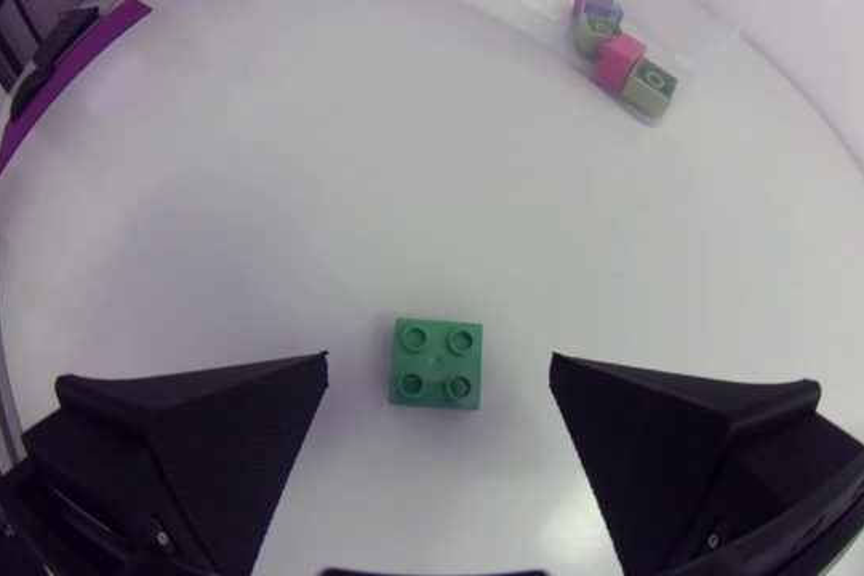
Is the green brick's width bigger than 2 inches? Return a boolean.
False
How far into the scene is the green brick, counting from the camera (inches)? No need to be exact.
Roughly 5 inches
